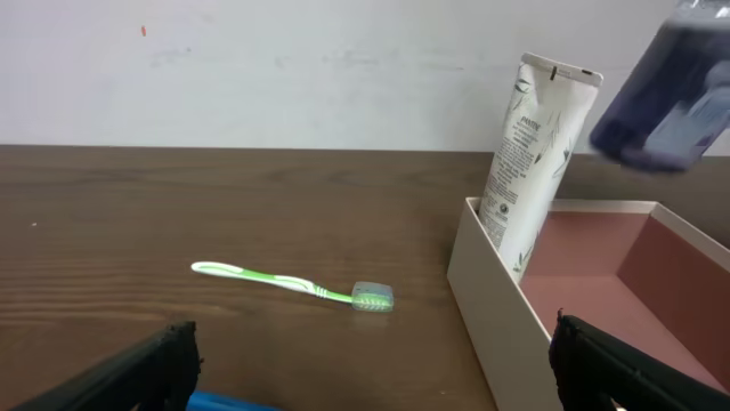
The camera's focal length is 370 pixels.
Operator: how far left right up down to get on the white tube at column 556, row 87
[mm]
Robot: right by 121 mm / up by 37 mm
Operator: What's the z-distance of the green-and-white toothbrush from the camera? [mm]
Robot: 319 mm
Operator: Work out how far the gripper fingertips are from the bottle at column 665, row 119. [mm]
Robot: 242 mm
